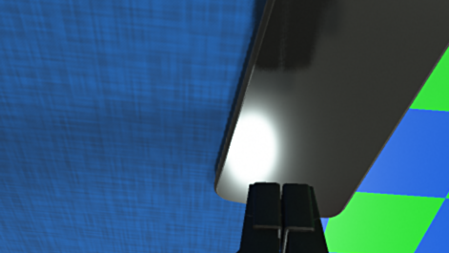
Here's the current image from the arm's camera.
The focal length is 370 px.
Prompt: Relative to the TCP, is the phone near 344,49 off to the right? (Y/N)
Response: Y

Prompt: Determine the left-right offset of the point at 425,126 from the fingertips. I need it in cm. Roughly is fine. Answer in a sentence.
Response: Compared with the fingertips, the point at 425,126 sits off to the side by 7 cm right.

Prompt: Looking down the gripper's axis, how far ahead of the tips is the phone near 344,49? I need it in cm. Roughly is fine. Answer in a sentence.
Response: To be level with the phone near 344,49, the gripper must still advance 4 cm.

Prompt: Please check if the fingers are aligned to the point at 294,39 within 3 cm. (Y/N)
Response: N

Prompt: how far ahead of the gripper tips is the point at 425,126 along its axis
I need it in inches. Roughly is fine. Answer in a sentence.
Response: Ignoring sideways offset, the point at 425,126 is ahead of the fingertips along the approach axis by 2 in.

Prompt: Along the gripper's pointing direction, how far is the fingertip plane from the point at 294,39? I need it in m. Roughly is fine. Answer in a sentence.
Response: The forward offset of the point at 294,39 from the gripper's fingertips along the gripper's axis is 0.04 m.

